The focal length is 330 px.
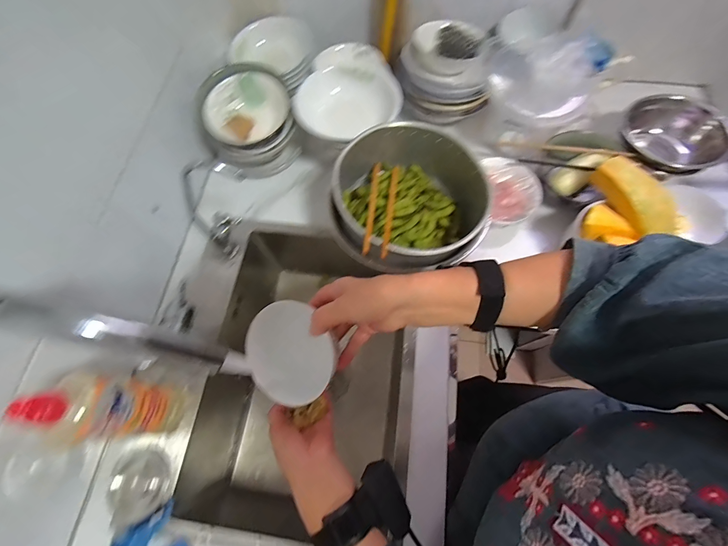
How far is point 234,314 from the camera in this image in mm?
591

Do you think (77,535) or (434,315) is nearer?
(434,315)

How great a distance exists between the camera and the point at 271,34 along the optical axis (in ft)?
2.357

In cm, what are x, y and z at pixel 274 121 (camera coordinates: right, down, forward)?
(-15.7, -26.7, 57.6)

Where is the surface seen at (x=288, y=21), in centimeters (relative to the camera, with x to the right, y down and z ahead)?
(-16.6, -55.4, 72.1)

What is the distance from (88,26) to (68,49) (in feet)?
0.167

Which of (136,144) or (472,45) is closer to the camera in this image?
(136,144)

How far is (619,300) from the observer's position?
280 millimetres

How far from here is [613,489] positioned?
22.1 centimetres

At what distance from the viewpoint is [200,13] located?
0.607 metres

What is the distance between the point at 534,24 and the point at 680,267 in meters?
0.633

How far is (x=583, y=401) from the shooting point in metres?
0.417

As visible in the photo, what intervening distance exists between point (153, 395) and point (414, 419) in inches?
14.15

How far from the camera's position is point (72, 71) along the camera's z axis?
43.5 cm

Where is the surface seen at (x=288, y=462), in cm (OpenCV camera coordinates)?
(-8.6, 21.6, 37.3)

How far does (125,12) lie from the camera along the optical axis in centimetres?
49.2

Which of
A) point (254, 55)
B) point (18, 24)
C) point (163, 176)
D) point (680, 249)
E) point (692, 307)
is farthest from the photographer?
point (254, 55)

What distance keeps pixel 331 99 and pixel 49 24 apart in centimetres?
37.5

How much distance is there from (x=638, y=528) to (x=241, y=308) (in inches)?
22.95

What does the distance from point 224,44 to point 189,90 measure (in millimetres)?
152

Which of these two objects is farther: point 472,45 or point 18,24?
point 472,45

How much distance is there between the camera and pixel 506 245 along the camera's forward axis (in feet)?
2.013

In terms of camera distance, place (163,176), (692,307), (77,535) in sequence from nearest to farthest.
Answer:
(692,307) → (77,535) → (163,176)
